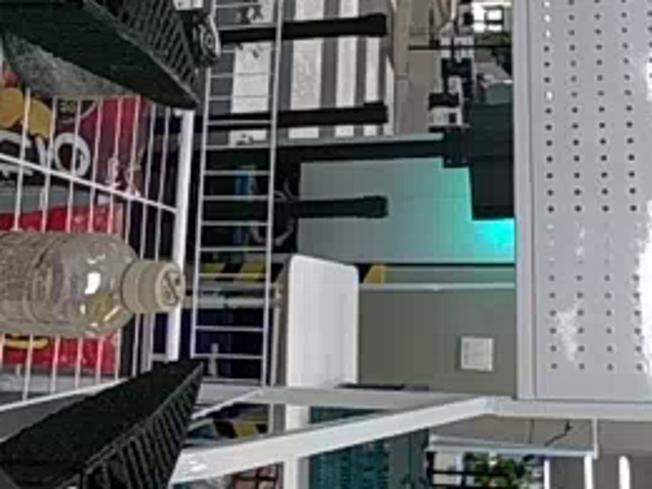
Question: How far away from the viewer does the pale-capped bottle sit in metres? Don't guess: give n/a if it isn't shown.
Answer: ~0.32 m

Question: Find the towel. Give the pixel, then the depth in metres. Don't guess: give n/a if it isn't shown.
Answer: n/a

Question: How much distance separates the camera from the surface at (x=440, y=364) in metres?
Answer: ~2.10 m

